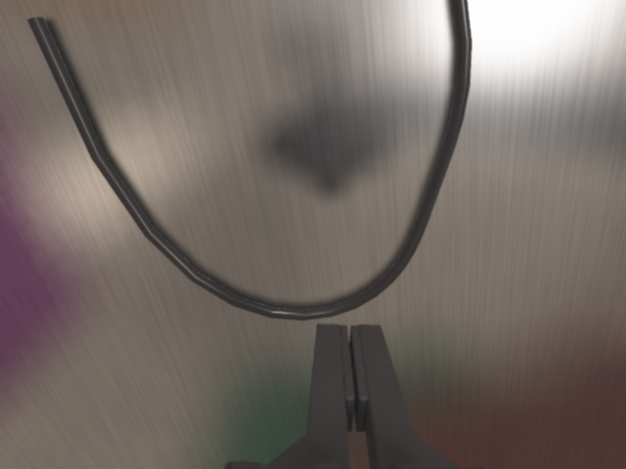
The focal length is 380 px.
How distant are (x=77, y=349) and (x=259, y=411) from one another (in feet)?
0.36

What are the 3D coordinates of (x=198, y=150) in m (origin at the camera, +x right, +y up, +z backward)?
(-0.049, 0.036, -0.161)

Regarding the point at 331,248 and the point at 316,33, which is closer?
the point at 316,33

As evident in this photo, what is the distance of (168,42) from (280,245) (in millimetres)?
95

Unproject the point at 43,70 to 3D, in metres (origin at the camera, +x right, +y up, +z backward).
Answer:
(-0.105, 0.064, -0.148)

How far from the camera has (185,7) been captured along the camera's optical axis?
0.14 m

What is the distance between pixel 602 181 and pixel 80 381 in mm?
288

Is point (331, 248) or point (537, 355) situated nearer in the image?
point (331, 248)

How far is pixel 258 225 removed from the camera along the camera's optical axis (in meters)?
0.18

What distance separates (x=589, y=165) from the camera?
16.3 cm

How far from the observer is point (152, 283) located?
19.0 cm

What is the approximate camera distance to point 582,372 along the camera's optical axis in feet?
0.70

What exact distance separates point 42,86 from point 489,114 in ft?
0.59

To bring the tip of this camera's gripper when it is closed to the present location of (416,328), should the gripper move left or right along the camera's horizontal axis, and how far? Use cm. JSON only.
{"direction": "right", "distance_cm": 4.4}

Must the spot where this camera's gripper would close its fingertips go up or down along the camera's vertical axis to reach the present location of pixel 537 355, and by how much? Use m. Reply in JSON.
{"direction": "down", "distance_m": 0.035}

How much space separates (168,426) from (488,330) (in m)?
0.20

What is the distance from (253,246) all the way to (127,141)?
71 millimetres

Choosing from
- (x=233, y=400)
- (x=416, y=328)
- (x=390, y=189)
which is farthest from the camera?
(x=233, y=400)

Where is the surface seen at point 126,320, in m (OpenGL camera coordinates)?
(-0.099, -0.046, -0.200)

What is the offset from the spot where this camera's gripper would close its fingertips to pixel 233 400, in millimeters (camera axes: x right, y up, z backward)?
(-58, -67, -111)

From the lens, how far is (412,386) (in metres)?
0.22

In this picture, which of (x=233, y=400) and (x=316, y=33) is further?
(x=233, y=400)

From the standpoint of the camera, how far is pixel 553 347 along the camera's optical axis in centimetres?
20.6

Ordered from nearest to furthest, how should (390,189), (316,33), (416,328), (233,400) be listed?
(316,33)
(390,189)
(416,328)
(233,400)

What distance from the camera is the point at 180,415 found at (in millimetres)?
231

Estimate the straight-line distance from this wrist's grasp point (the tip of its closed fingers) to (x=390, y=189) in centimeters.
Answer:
7.8

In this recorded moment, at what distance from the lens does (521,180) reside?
0.17m
